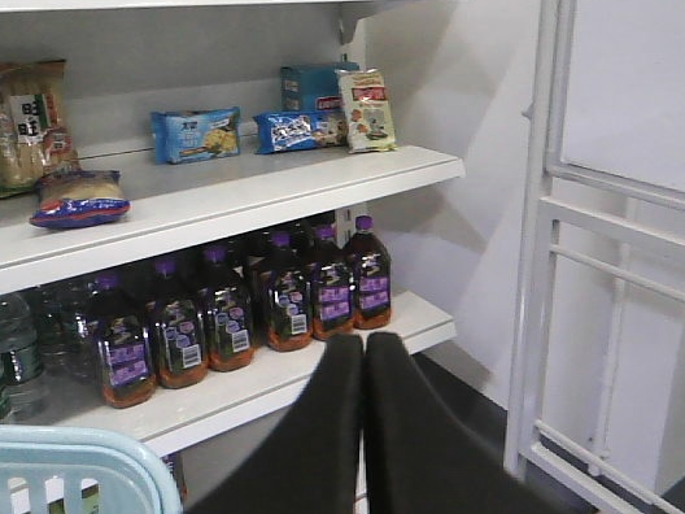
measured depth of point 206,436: 95 centimetres.
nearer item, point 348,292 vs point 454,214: Point 348,292.
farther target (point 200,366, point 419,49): Point 419,49.
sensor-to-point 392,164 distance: 106 centimetres.
